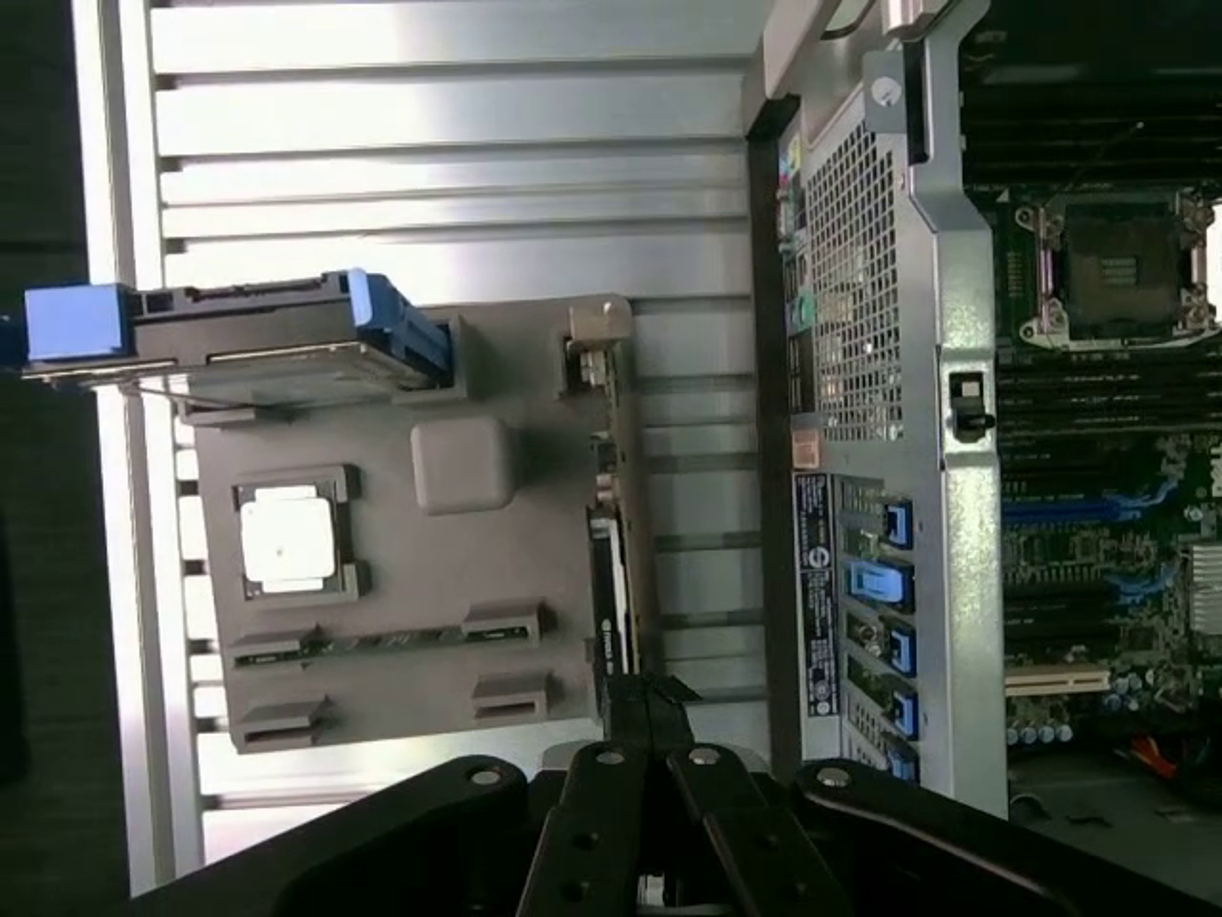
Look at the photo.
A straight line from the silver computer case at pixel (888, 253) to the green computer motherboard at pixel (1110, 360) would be 0.20 metres long.
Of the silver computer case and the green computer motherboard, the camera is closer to the silver computer case.
